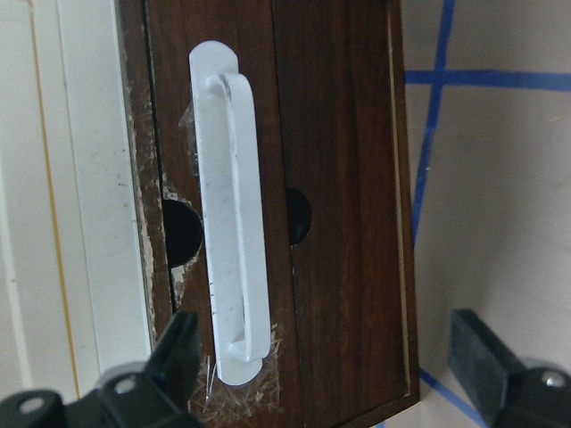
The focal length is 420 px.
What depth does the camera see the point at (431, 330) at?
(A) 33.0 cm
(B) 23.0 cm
(A) 33.0 cm
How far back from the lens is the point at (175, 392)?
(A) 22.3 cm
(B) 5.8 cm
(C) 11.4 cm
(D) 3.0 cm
(C) 11.4 cm
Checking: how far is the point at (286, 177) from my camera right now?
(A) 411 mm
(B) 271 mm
(B) 271 mm
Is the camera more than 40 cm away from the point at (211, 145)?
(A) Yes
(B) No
(B) No
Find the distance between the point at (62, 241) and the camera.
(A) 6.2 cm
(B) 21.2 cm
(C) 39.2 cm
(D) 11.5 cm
(B) 21.2 cm
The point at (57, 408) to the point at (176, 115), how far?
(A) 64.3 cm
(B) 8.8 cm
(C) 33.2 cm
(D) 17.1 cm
(D) 17.1 cm
